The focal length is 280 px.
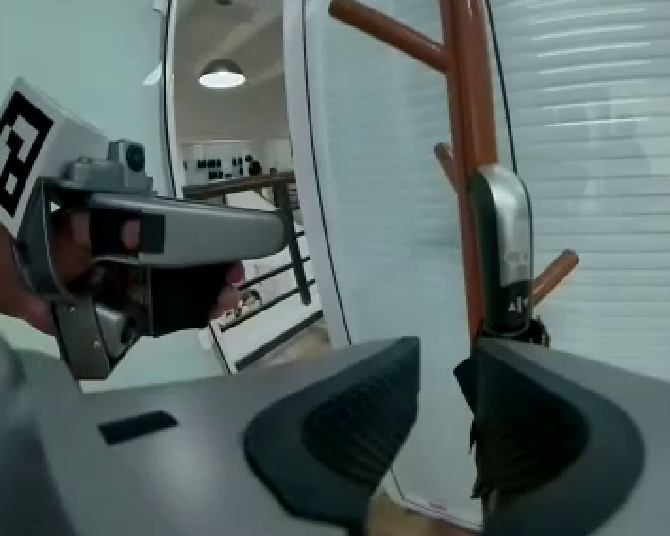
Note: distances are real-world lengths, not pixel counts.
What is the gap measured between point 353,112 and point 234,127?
5210mm

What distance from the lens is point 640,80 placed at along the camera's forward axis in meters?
0.13

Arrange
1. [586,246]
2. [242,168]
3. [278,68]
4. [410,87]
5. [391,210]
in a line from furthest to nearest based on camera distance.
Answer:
[242,168] > [278,68] > [391,210] > [410,87] > [586,246]

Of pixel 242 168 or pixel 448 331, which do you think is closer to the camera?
pixel 448 331

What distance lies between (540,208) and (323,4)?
0.47m

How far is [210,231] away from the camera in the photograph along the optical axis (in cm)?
15.2

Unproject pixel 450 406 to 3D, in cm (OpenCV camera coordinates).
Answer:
(19.0, 26.2, 48.5)

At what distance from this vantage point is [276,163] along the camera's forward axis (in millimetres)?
5511

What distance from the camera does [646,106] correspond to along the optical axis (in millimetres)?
138

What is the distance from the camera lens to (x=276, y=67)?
3.63 m

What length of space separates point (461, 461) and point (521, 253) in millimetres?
598

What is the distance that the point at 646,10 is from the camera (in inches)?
3.57

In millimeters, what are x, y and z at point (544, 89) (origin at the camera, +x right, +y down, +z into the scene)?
(216, -191, 209)

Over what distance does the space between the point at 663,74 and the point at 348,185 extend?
1.475 feet

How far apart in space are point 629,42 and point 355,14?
0.938 ft

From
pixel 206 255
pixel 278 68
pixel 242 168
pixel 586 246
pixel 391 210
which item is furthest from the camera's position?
pixel 242 168

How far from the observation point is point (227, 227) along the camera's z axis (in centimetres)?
15.6

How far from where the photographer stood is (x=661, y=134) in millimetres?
138

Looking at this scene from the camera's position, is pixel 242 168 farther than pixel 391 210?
Yes

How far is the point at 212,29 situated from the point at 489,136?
4307 millimetres

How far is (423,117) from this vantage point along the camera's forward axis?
1.077 ft

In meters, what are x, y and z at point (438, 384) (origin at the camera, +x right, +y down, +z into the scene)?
(0.168, 0.211, 0.479)
